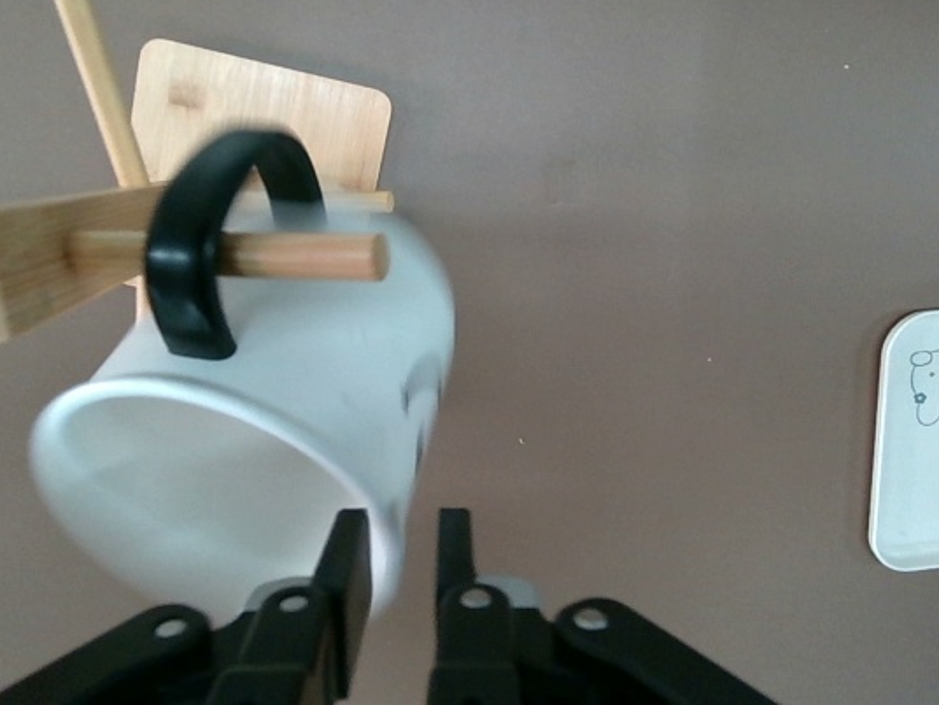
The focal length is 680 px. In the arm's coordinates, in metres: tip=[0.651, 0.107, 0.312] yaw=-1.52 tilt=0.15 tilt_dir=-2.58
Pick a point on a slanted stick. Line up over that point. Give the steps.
Slanted stick: pixel (88, 46)
Going straight down, the gripper lands at: (404, 548)
Error right in the image ≈ -0.094 m
Error up in the image ≈ 0.128 m
Image right, in the arm's axes = (cos(yaw), sin(yaw)) = (cos(-1.52), sin(-1.52)) = (0.051, -0.999)
Image up, in the arm's axes = (-sin(yaw), cos(yaw)) = (0.999, 0.051)
Move = error right × image right + error up × image up = -0.094 × (0.051, -0.999) + 0.128 × (0.999, 0.051) = (0.123, 0.100) m
Goal = tip + move = (0.651, 0.107) + (0.123, 0.100) = (0.774, 0.207) m
Distance to move = √(0.123² + 0.100²) = 0.159 m
Lined up already (within 0.02 m)? 0.159 ≥ 0.02, so no
